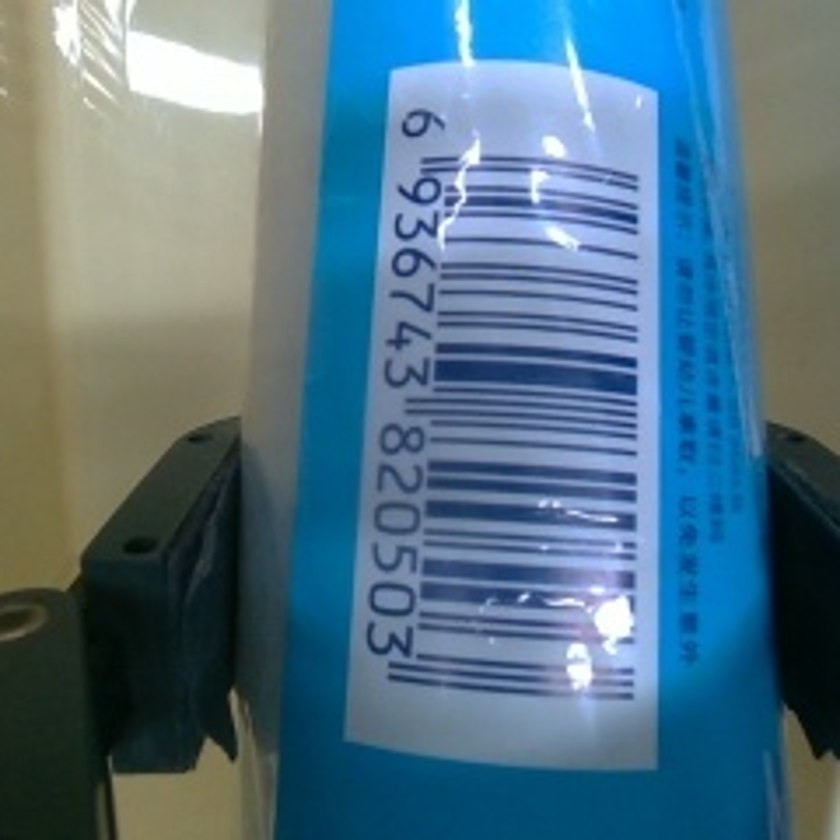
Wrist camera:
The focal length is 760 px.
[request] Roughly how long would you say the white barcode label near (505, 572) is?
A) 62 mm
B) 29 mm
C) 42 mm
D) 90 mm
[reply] A) 62 mm
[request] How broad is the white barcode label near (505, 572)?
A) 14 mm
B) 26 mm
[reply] B) 26 mm
